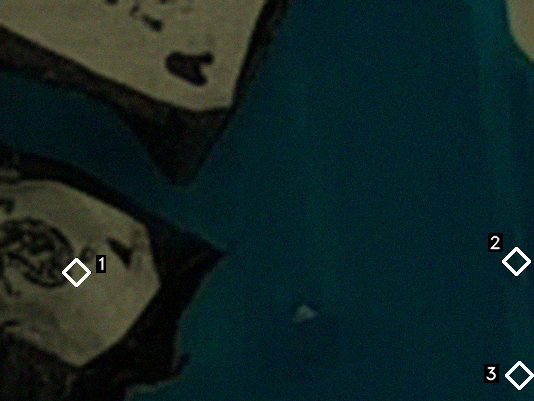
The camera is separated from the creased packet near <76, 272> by 0.183 meters.
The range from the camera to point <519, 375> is 0.231 meters.
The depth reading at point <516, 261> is 0.224 meters.
